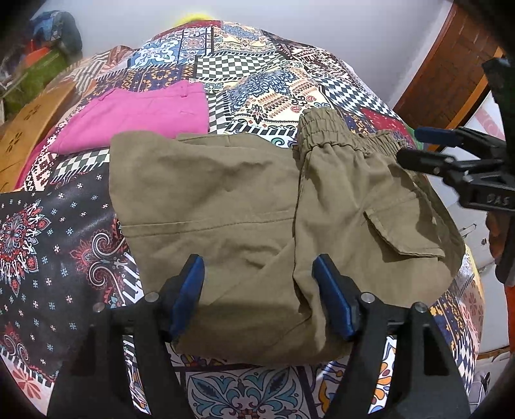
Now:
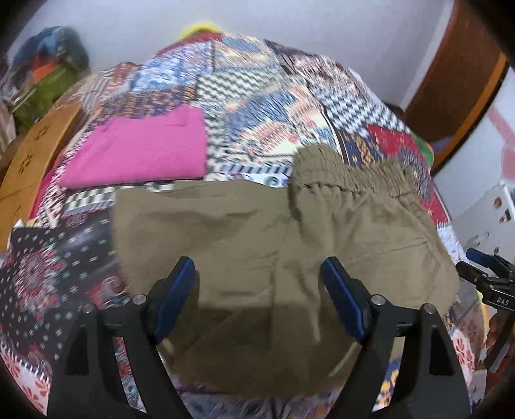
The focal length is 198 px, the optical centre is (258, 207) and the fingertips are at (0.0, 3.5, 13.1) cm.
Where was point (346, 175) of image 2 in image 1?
[353, 137]
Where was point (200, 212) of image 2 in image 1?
[210, 159]
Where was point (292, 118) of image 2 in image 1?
[293, 92]
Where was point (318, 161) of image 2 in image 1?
[327, 123]
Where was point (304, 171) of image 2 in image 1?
[315, 131]
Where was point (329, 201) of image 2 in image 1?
[344, 160]
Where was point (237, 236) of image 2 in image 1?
[252, 186]
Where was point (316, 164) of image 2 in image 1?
[326, 125]
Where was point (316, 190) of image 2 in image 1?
[329, 150]
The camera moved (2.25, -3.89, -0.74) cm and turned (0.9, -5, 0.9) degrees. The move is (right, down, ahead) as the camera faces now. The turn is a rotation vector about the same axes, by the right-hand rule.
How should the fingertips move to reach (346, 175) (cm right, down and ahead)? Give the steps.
Same point in image 1: (353, 137)
Lens distortion: too large to triangulate
Depth by eye ≈ 16.7 cm
Right of the camera ≈ 8.0 cm
Down from the camera ≈ -3.0 cm
Offset = (right, down, depth) − fingertips = (8.0, -3.0, 16.7) − (0.0, 3.5, 13.1) = (8.0, -6.5, 3.6) cm
Would closing now pinch that exact spot? no
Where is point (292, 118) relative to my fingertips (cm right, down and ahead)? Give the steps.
Same point in image 1: (293, 92)
Lens distortion: too large to triangulate
Depth by eye ≈ 25.1 cm
Right of the camera ≈ 4.8 cm
Down from the camera ≈ -12.3 cm
Offset = (right, down, depth) − fingertips = (4.8, -12.3, 25.1) − (0.0, 3.5, 13.1) = (4.8, -15.8, 12.0) cm
Would closing now pinch that exact spot? no
